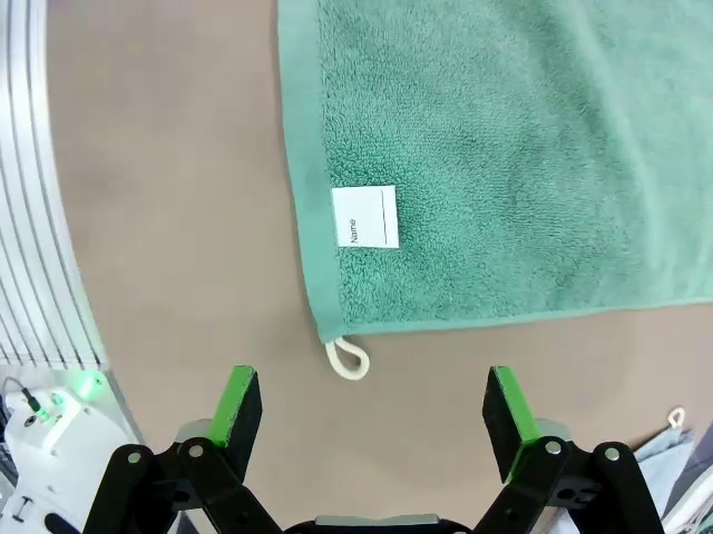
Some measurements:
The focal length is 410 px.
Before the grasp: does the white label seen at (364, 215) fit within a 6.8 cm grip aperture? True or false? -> True
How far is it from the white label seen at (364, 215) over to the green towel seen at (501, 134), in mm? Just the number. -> 80
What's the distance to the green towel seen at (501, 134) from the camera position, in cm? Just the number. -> 18
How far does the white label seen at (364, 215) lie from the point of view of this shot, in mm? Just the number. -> 198
